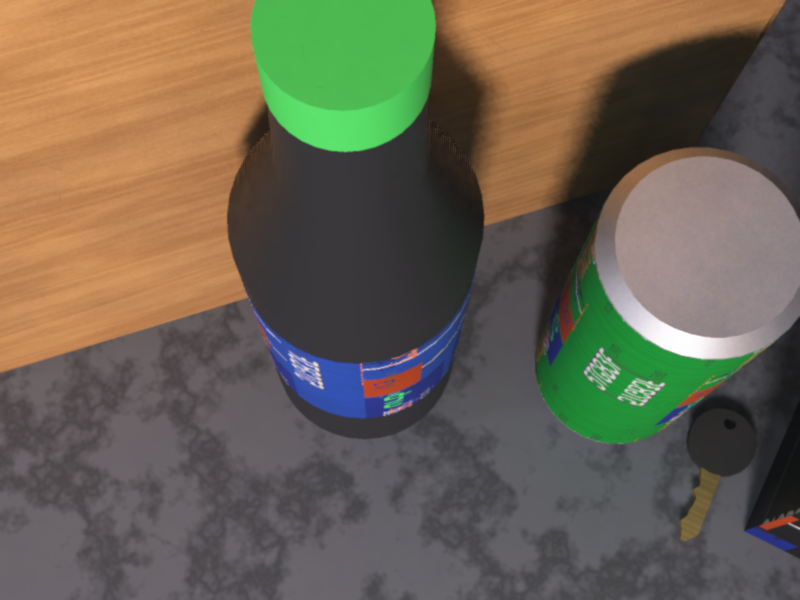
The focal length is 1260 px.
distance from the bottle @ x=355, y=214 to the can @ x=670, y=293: 8.8 cm
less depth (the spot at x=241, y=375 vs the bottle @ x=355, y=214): the bottle @ x=355, y=214
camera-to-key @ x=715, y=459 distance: 41.4 cm
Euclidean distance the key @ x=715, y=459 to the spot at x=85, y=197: 22.3 cm
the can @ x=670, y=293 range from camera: 29.3 cm
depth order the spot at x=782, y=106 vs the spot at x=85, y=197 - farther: the spot at x=782, y=106
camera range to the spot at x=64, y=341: 41.2 cm
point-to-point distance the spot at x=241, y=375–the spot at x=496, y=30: 17.4 cm
